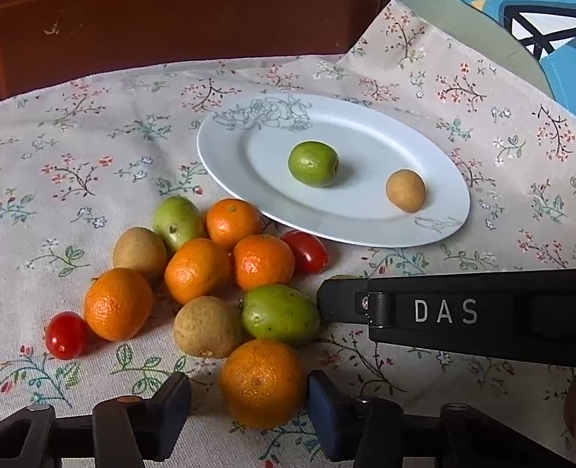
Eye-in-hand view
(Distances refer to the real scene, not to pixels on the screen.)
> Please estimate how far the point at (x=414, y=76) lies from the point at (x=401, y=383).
They're about 0.370 metres apart.
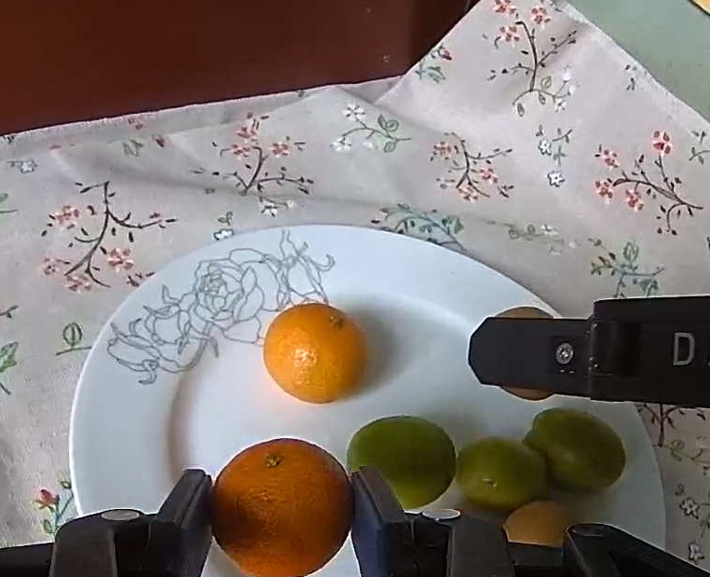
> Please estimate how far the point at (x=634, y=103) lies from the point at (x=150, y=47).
They're about 0.230 metres apart.
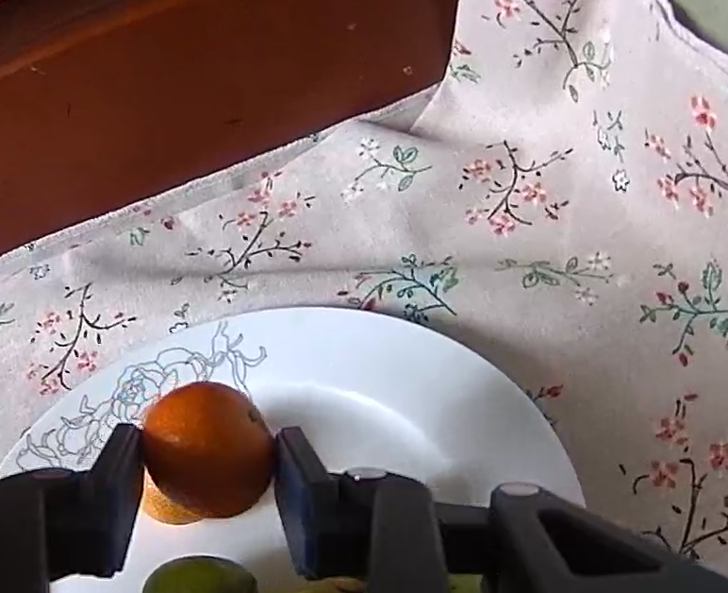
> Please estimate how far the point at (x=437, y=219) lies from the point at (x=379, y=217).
They're about 0.025 metres apart.
